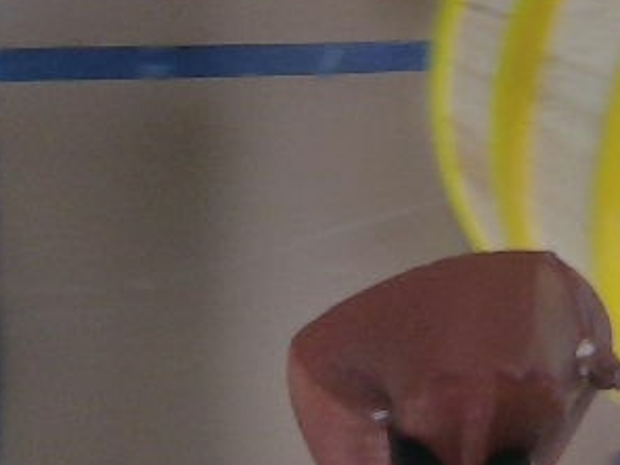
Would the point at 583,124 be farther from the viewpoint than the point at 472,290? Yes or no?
Yes
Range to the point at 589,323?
The depth is 0.147 m.
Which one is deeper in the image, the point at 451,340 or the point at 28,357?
Farther: the point at 28,357
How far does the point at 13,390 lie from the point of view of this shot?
About 0.324 m.
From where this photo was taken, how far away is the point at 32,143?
Estimated at 0.295 m.
